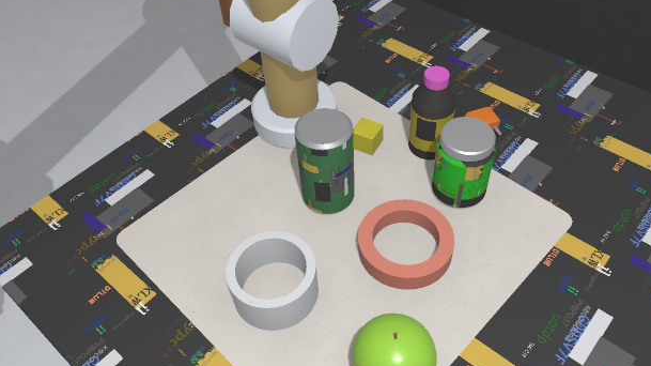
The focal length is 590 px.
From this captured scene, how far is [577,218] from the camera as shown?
0.712m

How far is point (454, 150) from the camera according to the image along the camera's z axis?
2.172 feet

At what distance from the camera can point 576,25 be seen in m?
0.971

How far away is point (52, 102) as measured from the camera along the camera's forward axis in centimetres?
186.8

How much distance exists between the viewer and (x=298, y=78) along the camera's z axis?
0.753m

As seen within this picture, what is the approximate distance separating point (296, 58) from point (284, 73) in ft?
0.165

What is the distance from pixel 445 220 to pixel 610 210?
0.681 feet

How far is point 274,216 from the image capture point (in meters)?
0.737

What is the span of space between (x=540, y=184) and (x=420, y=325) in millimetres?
290

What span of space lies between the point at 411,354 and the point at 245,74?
21.36 inches

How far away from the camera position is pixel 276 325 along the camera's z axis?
24.79 inches

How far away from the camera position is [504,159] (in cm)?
78.0

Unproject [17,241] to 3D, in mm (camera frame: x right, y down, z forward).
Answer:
(-379, 72, 733)

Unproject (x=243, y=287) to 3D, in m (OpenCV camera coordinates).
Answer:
(-0.093, 0.117, 0.673)

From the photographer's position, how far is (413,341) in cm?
54.4

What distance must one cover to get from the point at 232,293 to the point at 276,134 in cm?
25.4

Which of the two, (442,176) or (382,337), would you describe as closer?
(382,337)

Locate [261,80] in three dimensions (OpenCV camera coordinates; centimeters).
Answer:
(-9.9, -15.7, 91.2)

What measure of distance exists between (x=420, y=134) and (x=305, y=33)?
196 millimetres
